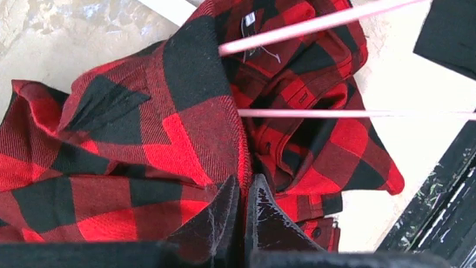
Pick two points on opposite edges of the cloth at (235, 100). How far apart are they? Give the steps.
Physical size ~ 31.7 cm
Opposite edges: (11, 100), (361, 100)
Size in pixels = 361 - 11 = 350 px
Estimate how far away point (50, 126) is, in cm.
22.4
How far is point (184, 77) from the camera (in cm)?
15.6
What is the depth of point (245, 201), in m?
0.115
